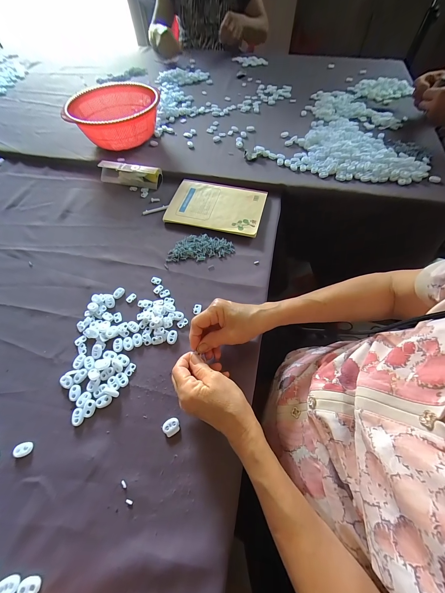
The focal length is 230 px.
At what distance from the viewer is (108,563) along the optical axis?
24.9 cm

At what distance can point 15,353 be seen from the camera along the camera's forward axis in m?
0.372

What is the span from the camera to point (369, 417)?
8.16 inches

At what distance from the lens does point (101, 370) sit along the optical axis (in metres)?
0.346

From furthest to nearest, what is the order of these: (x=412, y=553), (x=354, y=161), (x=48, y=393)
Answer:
(x=354, y=161), (x=48, y=393), (x=412, y=553)

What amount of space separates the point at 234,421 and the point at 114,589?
0.213 m

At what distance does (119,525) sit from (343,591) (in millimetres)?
234

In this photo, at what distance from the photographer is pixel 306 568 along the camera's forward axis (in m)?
0.202

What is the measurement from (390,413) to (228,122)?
809mm

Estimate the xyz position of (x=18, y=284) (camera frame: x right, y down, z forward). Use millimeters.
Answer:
(-397, -23, 441)

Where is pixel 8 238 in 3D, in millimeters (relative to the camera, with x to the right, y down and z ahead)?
(-476, -130, 504)

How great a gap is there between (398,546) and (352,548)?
0.097m

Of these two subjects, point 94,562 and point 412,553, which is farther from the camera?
point 94,562

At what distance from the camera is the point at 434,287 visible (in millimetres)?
271

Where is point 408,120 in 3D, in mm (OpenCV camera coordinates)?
(561, -531, 683)

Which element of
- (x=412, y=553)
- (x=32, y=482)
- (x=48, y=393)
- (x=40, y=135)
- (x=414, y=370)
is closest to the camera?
(x=412, y=553)

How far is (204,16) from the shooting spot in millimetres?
1060

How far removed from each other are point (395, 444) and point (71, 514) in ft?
1.183

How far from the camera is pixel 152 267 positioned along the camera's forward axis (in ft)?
1.469

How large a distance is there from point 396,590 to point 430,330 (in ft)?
0.632

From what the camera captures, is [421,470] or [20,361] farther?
[20,361]

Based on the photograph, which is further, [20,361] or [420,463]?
[20,361]

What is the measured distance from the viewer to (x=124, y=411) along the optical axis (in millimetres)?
324
